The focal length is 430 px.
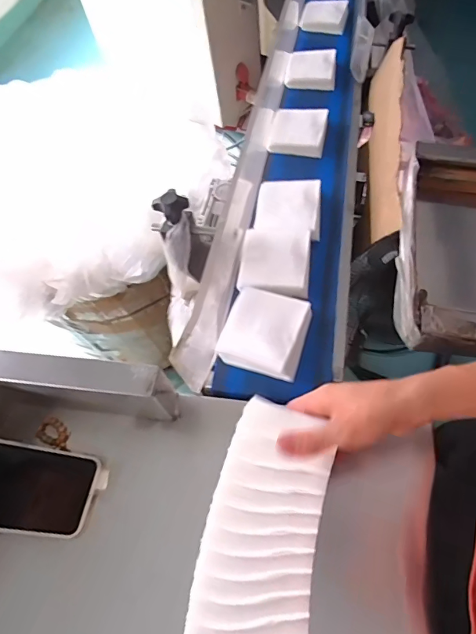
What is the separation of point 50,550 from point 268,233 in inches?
16.90

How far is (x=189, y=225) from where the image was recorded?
578 mm

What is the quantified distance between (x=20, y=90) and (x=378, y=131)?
2.804ft

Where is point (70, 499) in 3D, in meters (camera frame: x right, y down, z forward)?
(-0.168, 0.182, 0.500)

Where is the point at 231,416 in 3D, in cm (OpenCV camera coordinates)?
(-0.5, 11.4, 53.8)

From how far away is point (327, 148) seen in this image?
28.27 inches

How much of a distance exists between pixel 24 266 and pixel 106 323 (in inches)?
11.66

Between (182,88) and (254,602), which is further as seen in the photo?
(182,88)

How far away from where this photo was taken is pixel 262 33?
3.641 ft

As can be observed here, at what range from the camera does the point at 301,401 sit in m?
0.455

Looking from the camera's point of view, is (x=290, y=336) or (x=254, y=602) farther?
(x=290, y=336)

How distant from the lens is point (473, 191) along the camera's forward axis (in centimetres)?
58.8

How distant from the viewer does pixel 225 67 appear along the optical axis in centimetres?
169.5

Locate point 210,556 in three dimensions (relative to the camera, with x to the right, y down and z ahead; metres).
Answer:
(-0.019, 0.192, 0.392)

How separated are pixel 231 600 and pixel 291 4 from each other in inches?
42.69

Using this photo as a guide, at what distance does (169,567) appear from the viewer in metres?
0.508

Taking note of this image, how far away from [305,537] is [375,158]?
1.933 ft

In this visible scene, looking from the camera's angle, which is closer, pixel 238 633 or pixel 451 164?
pixel 238 633

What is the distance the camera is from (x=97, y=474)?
0.520m

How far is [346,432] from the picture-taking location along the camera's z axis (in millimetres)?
385

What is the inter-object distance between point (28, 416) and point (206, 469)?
0.213 meters

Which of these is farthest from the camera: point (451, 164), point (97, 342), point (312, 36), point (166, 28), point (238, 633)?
point (166, 28)

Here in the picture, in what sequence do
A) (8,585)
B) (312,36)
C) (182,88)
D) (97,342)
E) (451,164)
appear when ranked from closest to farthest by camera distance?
(8,585)
(451,164)
(312,36)
(97,342)
(182,88)
